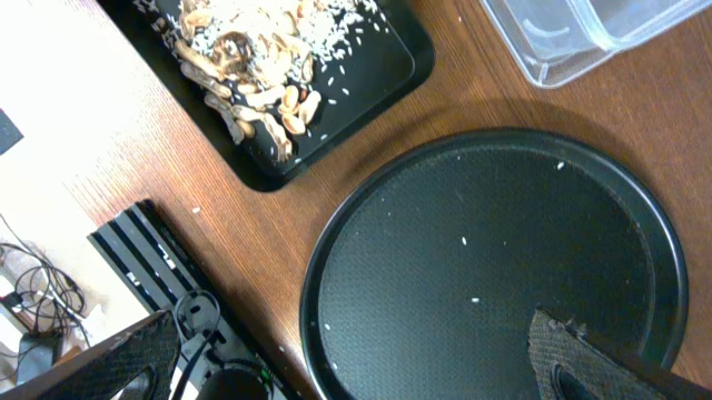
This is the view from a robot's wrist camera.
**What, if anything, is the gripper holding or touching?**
The gripper does not appear to be holding anything.

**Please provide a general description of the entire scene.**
The photo looks down on a brown wood-grain table with a round black tray and a black rectangular tray containing peanuts and white grains. A clear plastic container sits near the upper right, while a black rail-like object and tangled cables are on the left. Dark gripper fingers are visible along the bottom edge.

**What depth would a depth sensor at the camera report for the small black tray at [388, 67] in mm?**
The depth is 319 millimetres.

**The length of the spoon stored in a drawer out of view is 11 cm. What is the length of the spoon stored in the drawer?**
The spoon stored in the drawer is 11 cm long.

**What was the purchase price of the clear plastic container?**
The photo cannot show this.

